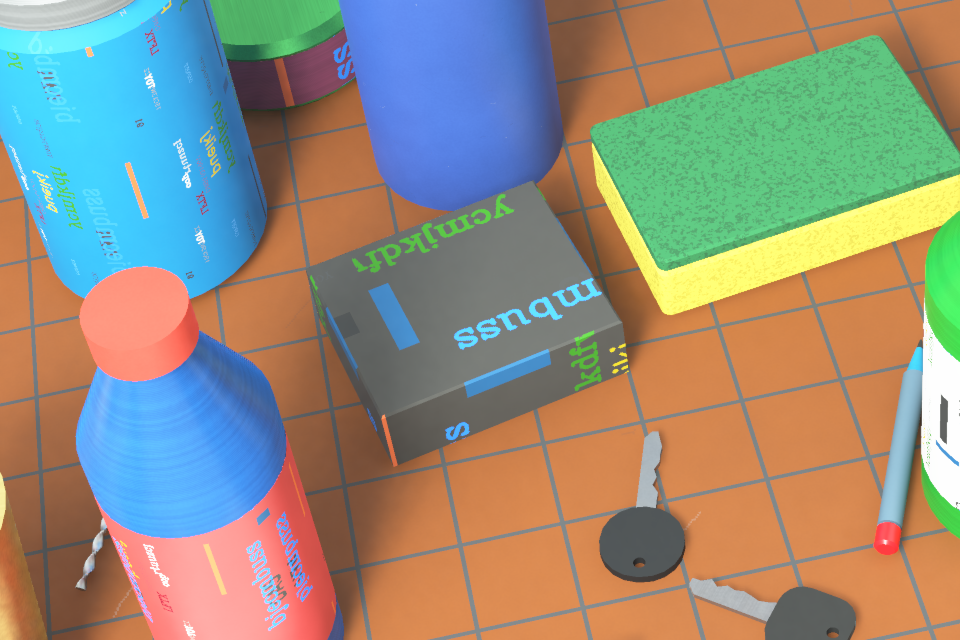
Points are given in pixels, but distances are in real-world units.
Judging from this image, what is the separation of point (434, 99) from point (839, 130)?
14.3 centimetres

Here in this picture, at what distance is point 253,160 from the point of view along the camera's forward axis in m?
0.860

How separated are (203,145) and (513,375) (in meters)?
0.135

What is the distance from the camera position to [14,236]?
894 mm

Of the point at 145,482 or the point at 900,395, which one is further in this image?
the point at 900,395

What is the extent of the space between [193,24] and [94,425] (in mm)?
182

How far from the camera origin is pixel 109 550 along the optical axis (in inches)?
31.13

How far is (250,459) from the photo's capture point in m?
0.660

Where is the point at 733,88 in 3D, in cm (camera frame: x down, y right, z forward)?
(-8.4, 9.2, 85.4)

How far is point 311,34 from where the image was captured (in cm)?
89.7

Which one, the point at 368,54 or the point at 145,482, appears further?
the point at 368,54

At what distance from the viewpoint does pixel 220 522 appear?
2.184 feet

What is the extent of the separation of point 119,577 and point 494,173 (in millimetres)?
202

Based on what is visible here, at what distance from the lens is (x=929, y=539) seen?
75.1cm

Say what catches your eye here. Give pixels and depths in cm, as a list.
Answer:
- box (467, 322): 80.0 cm
- sponge (775, 173): 82.3 cm

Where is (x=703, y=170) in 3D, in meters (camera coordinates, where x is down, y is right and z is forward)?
(-0.053, 0.079, 0.829)

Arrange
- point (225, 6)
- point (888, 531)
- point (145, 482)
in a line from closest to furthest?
point (145, 482) → point (888, 531) → point (225, 6)

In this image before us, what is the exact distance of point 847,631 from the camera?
729 millimetres
